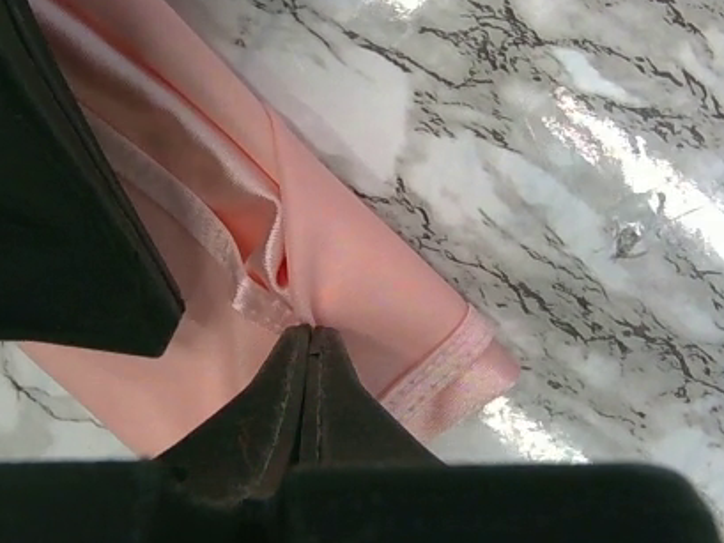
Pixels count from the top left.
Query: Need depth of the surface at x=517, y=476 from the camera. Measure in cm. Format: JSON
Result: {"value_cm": 3.4}
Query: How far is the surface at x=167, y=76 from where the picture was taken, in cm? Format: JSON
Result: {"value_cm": 15.0}
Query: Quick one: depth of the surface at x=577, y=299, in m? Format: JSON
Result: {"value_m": 0.165}
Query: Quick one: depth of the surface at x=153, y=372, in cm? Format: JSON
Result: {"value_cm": 17.2}
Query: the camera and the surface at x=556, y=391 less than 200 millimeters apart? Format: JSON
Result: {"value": true}
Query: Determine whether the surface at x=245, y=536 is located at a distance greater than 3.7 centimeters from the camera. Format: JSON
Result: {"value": true}
